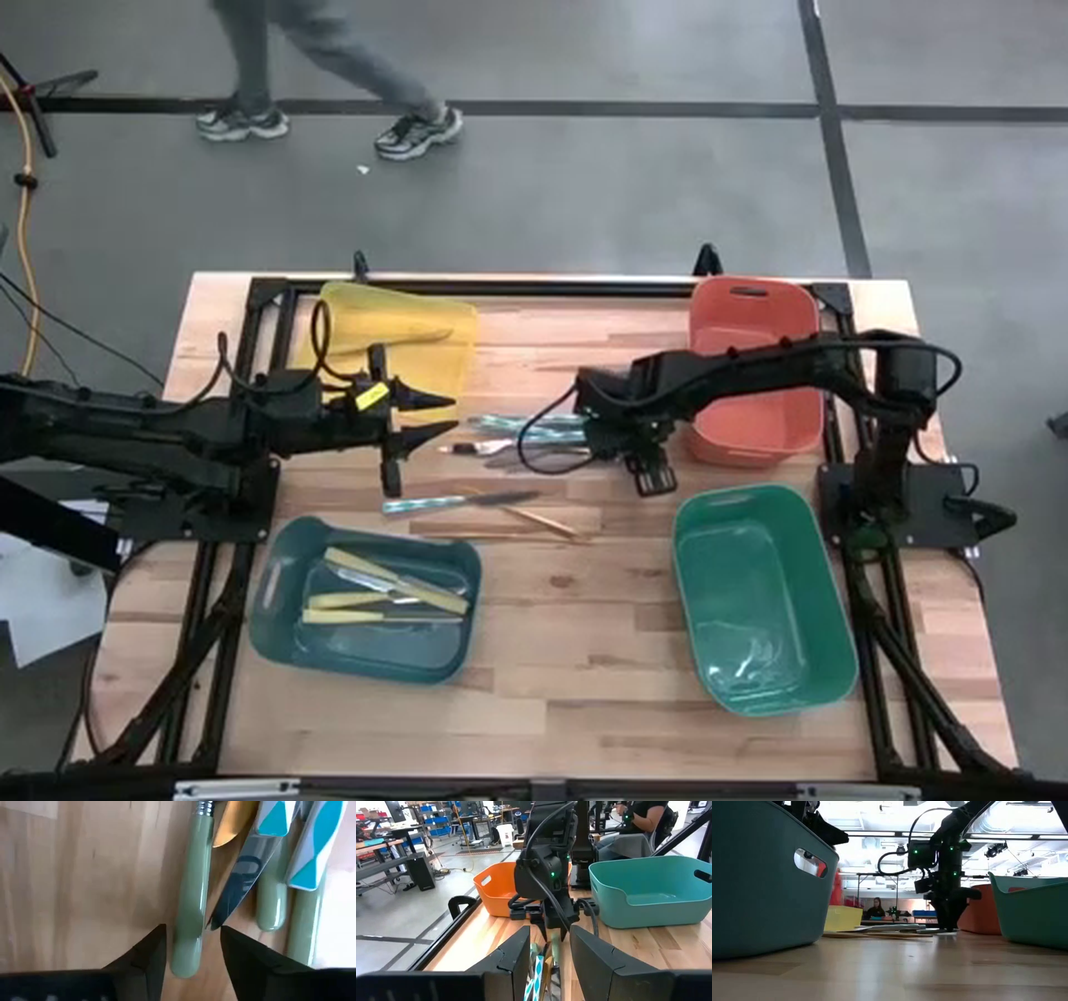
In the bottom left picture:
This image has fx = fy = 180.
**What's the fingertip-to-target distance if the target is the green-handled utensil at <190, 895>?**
2.4 centimetres

